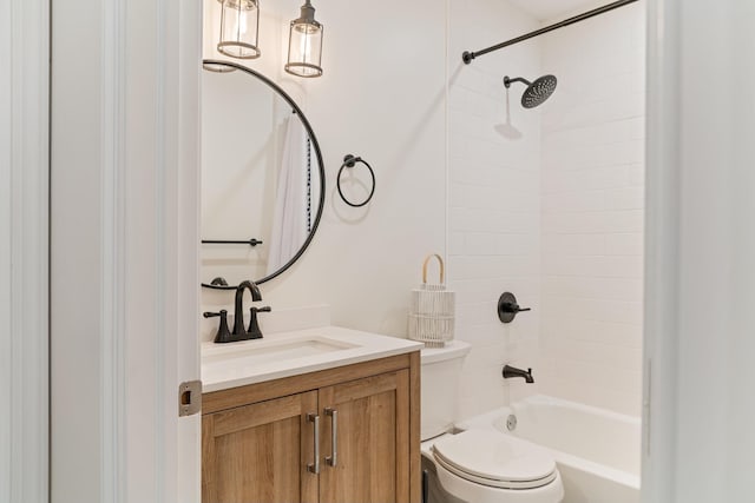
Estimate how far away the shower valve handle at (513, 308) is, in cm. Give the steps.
Opposite edges: (502, 323), (528, 307)
True size ~ 17.0 cm
Apparent size = sqrt((528 - 502)**2 + (323 - 307)**2) = 31 px
Focal length ~ 490 px
Depth = focal length * true size / apparent size = 490 * 17.0 / 31 = 268.7 cm
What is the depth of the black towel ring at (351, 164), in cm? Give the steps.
Opposite edges: (352, 154), (352, 207)
True size ~ 22.1 cm
Apparent size = 207 - 154 = 53 px
Depth = focal length * true size / apparent size = 490 * 22.1 / 53 = 204.3 cm
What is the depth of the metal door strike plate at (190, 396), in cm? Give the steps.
Opposite edges: (190, 380), (190, 416)
True size ~ 5.9 cm
Apparent size = 416 - 380 = 36 px
Depth = focal length * true size / apparent size = 490 * 5.9 / 36 = 80.3 cm
